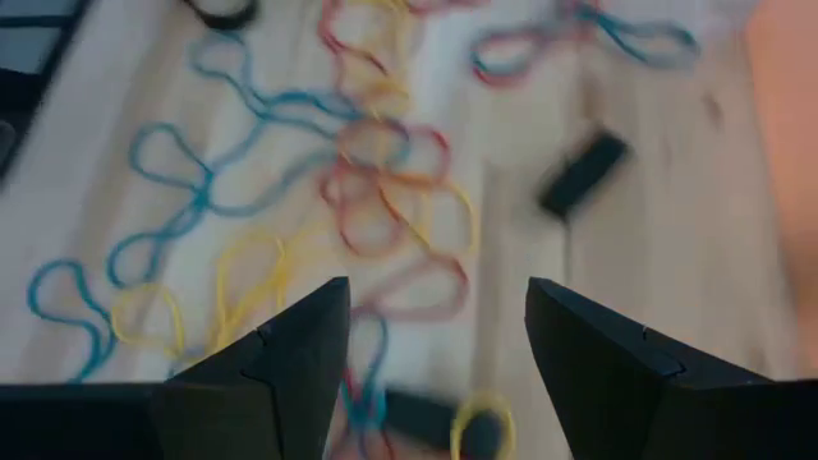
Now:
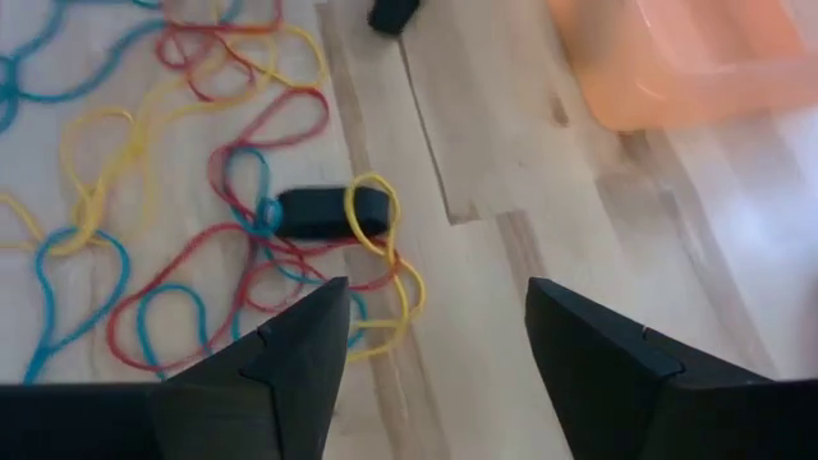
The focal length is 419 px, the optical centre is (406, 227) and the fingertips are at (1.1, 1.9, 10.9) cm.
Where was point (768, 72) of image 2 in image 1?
out of view
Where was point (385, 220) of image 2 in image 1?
[491, 456]
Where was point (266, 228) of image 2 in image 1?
[368, 414]
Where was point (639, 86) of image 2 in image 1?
out of view
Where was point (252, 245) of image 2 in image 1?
[347, 429]
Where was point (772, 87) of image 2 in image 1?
out of view
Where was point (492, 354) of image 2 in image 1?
out of view
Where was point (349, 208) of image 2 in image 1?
[455, 436]
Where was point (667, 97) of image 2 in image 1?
out of view
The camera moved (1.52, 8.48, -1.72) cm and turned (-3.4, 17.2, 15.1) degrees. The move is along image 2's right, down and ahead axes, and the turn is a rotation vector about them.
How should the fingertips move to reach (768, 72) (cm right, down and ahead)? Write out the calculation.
Same point in image 1: out of view, so can't triangulate
Depth by eye ≈ 19.9 cm
Right of the camera ≈ 17.5 cm
Down from the camera ≈ -7.5 cm
From the fingertips = (right, down, depth) - fingertips = (17.5, -7.5, 19.9) - (1.1, 1.9, 10.9) = (16.4, -9.4, 9.0) cm
Between the fingers? no
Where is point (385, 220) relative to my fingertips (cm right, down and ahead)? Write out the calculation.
Same point in image 1: (491, 456)
Lens distortion: small
Without the rotation = (491, 456) rotated by (3.4, -17.2, -15.1) degrees = (415, 406)
Parallax in y = 406 - 220 = 186 px
Pixels from centre = 406 - 227 = 179 px
Depth = (focal length * move down - pixels from centre * move ahead) / parallax = (419 * 8.48 - 179 * (-1.72)) / 186 = (3553.12 - (-307.88)) / 186 = 3861 / 186 = 20.8 cm
Right of the camera = (x - centre x) * depth / focal length = (385 - 406) * 20.8 / 419 = -1.0 cm
Down from the camera = (y - centre y) * depth / focal length = (220 - 227) * 20.8 / 419 = -0.3 cm
From the fingertips = (right, down, depth) - fingertips = (-1.0, -0.3, 20.8) - (1.1, 1.9, 10.9) = (-2.1, -2.2, 9.9) cm
Between the fingers? no
